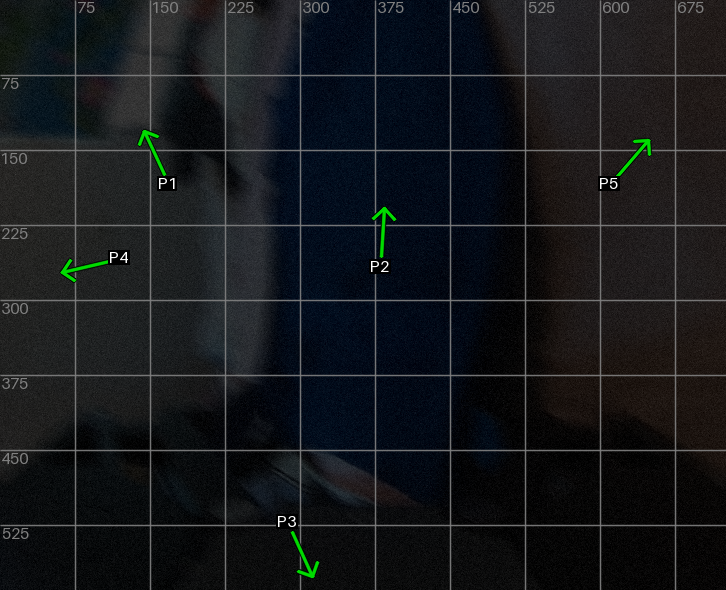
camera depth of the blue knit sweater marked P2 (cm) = 23.8
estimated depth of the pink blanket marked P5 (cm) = 9.0
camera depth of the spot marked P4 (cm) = 190.6
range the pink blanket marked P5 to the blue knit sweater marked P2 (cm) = 16.2
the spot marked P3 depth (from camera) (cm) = 4.4
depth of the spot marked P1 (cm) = 205.4
